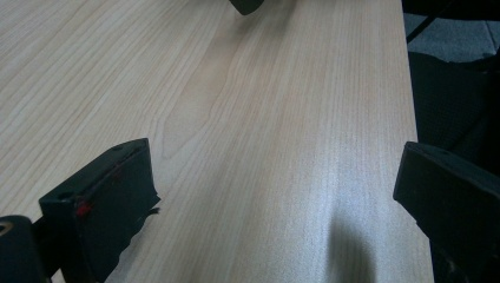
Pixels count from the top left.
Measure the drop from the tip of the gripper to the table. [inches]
0.7 inches
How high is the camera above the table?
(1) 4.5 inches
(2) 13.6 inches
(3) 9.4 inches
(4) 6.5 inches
(1)
